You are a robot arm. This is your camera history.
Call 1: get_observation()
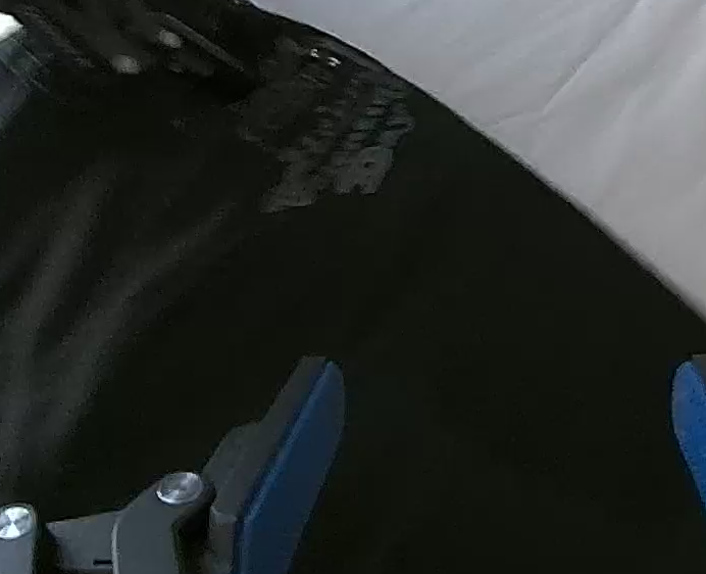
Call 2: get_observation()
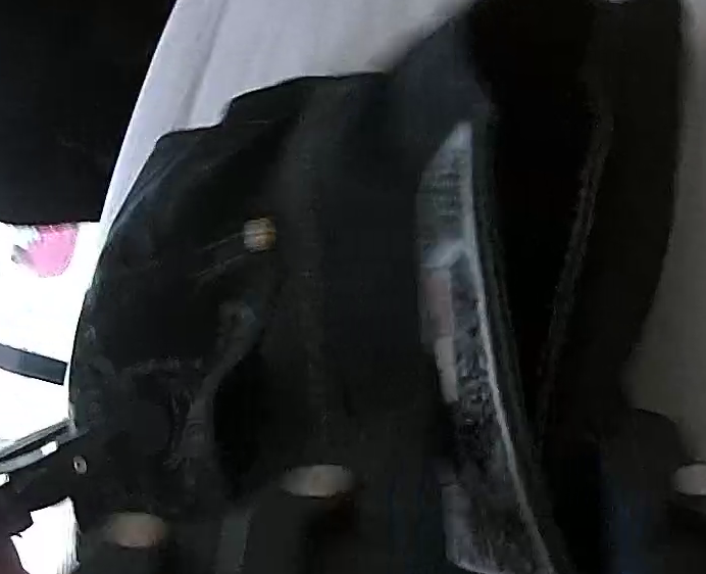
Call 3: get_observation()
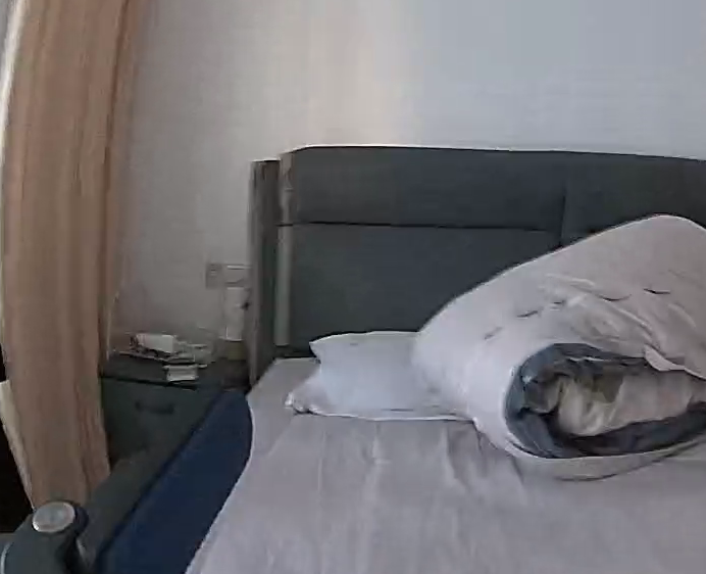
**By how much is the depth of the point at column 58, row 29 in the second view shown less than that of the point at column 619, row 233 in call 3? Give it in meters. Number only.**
0.528

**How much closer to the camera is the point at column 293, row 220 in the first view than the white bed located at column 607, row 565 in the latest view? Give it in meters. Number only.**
0.496

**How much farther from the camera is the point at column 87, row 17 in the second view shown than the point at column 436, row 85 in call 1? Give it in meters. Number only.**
0.618

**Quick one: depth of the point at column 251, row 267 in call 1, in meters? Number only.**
0.200

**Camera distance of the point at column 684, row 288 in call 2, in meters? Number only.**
0.121

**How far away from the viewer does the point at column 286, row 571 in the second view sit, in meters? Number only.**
0.071

